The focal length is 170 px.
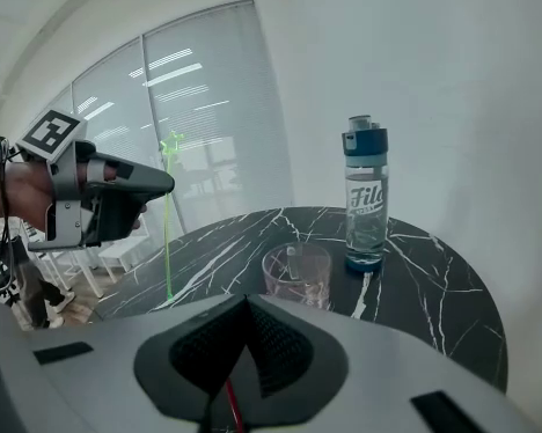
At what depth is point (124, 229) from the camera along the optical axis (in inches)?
7.16

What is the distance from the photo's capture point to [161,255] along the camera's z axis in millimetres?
473

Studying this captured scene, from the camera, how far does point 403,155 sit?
102.9cm

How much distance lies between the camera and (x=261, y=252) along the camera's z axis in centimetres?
42.4

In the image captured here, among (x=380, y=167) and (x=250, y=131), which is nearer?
(x=380, y=167)

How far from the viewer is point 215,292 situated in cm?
31.0

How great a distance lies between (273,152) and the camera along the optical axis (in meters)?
1.364

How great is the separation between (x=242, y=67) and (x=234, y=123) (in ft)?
1.530

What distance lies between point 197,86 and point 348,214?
1.542 metres

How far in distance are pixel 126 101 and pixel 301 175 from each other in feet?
5.797

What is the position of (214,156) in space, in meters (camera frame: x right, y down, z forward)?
(-0.464, -0.502, 1.365)

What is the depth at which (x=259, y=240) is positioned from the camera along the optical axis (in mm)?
487

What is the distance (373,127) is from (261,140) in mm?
1223

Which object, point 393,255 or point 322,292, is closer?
point 322,292

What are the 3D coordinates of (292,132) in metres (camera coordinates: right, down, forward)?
(0.175, -0.644, 1.270)

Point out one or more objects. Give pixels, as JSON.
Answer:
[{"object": "black marbled bench", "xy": [437, 286]}, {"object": "star stick", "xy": [167, 227]}, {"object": "clear cup", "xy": [298, 274]}, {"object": "red stick", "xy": [235, 412]}]

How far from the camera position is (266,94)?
3.929 ft

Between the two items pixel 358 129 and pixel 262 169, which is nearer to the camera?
pixel 358 129
